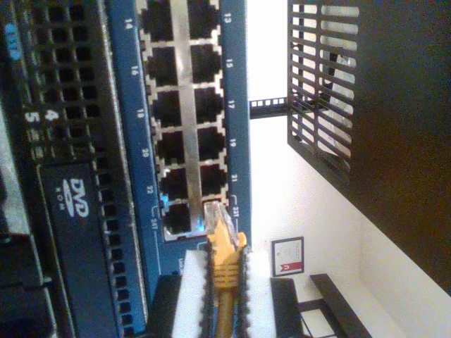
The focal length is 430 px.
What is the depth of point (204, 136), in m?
0.154
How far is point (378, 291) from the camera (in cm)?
288.5
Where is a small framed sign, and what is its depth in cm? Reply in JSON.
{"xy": [287, 251], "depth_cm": 282.9}
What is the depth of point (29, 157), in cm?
13.3
